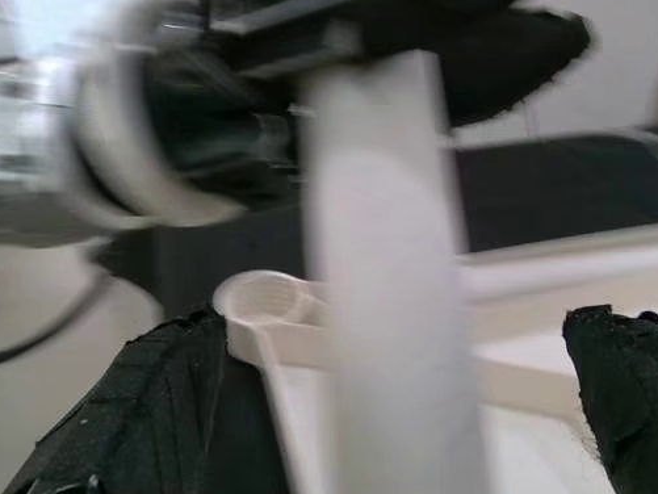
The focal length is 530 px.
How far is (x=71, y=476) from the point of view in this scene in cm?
6.1

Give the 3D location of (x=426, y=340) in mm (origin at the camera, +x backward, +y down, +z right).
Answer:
(-117, 21, 22)

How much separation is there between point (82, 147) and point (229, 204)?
4.1cm

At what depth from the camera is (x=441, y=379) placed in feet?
0.379

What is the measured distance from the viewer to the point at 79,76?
0.477 ft

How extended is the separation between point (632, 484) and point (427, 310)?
0.053 metres

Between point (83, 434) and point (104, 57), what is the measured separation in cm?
10.6

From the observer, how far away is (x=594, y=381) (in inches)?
3.54

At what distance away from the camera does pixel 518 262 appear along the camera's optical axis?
35.4 cm

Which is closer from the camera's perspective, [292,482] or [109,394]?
[109,394]

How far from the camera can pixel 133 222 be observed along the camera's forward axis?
0.162m

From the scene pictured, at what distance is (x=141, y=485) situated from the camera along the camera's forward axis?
0.069 meters

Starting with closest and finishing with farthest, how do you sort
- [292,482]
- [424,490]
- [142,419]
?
[142,419] → [424,490] → [292,482]

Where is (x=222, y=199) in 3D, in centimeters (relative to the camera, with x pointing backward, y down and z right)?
(-15.2, -1.3, -3.0)

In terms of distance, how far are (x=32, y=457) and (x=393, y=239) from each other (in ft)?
0.257

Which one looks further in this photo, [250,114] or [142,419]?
[250,114]

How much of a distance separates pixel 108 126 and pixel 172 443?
92mm

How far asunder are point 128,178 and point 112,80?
0.024 metres

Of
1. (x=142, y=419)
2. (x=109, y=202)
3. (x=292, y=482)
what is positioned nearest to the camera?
(x=142, y=419)

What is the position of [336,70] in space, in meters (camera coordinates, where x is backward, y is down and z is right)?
(-0.116, -0.038, 0.002)

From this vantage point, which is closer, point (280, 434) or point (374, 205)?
point (374, 205)

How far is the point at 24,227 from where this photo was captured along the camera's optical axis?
17.2cm

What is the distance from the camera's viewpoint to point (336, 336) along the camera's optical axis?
12.2 cm
